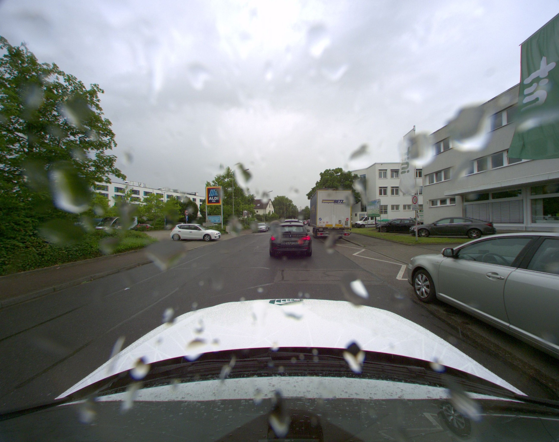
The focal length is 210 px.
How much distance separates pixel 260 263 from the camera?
7557 mm

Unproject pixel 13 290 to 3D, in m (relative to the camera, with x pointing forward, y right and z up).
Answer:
(5.20, -6.72, -1.74)

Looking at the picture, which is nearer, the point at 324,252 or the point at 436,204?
the point at 324,252

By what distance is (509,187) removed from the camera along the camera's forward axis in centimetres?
1747

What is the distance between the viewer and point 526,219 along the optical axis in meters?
17.4

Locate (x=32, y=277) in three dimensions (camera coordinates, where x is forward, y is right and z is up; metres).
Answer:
(6.54, -7.85, -1.77)

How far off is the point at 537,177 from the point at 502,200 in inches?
194

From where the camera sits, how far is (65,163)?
10749mm

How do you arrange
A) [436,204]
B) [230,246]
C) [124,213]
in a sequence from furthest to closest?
1. [124,213]
2. [436,204]
3. [230,246]

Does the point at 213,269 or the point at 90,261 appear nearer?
the point at 213,269

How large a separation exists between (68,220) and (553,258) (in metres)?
13.6

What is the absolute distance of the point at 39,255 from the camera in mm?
7107

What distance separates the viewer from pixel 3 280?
6130 mm

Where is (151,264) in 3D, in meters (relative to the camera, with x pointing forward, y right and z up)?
(8.81, -5.58, -1.84)

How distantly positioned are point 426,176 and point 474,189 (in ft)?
32.9

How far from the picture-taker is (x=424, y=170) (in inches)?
1163

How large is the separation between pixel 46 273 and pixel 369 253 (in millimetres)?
12632

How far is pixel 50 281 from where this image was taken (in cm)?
599

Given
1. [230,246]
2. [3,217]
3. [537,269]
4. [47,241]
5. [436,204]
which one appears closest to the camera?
[537,269]

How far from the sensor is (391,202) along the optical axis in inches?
1691

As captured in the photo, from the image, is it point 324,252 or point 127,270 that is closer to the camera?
point 127,270

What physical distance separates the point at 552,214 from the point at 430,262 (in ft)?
72.8

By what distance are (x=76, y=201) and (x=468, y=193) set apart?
100 ft
